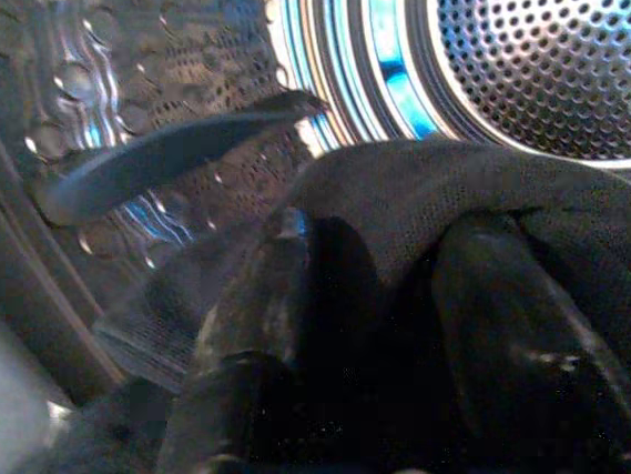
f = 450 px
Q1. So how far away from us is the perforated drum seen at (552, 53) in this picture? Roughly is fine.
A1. Roughly 428 mm.

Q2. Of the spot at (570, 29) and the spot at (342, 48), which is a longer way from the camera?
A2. The spot at (342, 48).

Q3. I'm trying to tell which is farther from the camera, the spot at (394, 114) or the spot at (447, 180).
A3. The spot at (394, 114).

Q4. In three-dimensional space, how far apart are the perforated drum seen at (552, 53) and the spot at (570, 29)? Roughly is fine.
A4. Roughly 24 mm.

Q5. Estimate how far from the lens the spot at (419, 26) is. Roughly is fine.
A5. Roughly 467 mm.

